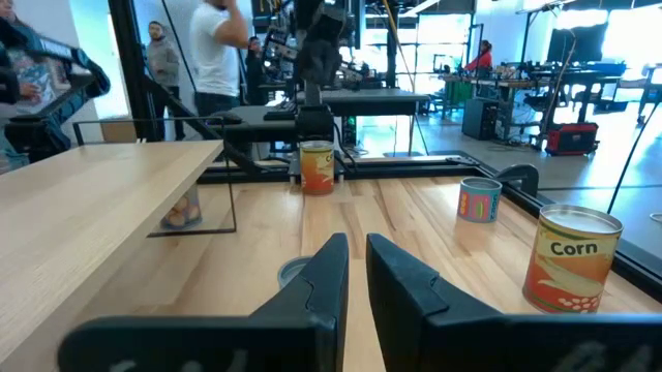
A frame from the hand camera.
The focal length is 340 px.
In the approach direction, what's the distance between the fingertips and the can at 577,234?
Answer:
Measured along the approach axis, the fingertips are short of the can at 577,234 by 17.9 centimeters.
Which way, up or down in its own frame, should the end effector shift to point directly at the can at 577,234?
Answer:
In the gripper's own frame, the vertical direction toward the can at 577,234 is down.
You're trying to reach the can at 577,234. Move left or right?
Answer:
The side of the gripper that the can at 577,234 is on is the right.
